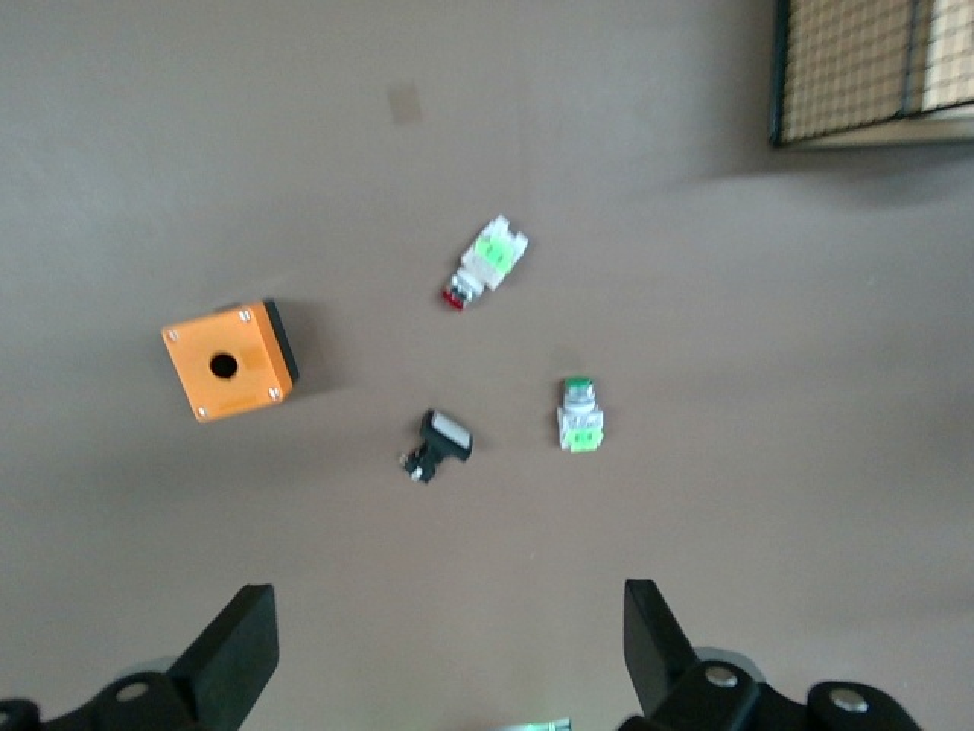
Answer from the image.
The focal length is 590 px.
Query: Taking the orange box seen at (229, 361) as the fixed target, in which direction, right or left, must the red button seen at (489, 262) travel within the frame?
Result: left
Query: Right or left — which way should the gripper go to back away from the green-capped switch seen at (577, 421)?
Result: left
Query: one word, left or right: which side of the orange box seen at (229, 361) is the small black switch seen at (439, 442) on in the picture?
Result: right
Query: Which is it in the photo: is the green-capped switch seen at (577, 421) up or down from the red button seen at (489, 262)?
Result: down
